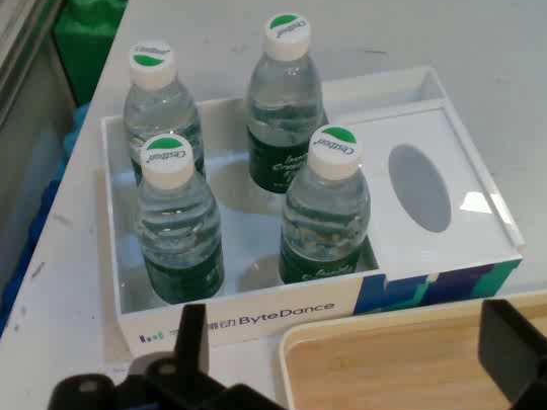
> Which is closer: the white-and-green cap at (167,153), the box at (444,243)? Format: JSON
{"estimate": "white-and-green cap"}
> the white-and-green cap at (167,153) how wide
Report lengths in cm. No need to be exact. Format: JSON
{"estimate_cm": 3}
